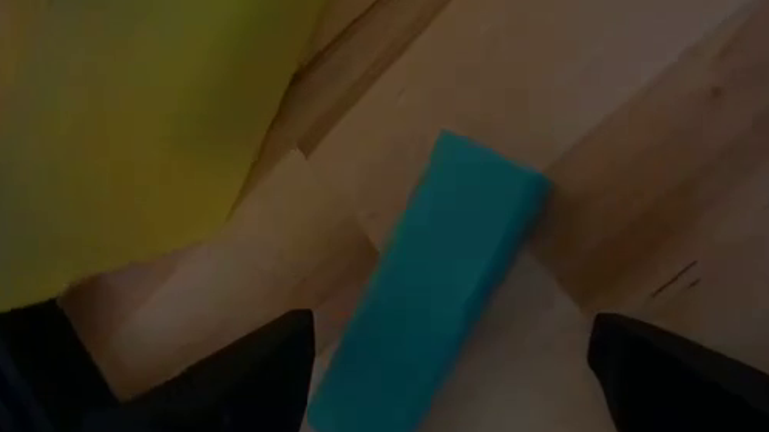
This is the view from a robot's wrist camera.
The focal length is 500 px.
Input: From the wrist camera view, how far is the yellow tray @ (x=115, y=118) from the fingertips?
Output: 78 mm
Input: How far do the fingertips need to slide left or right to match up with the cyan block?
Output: 6 mm to the left
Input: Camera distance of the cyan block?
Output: 106 mm
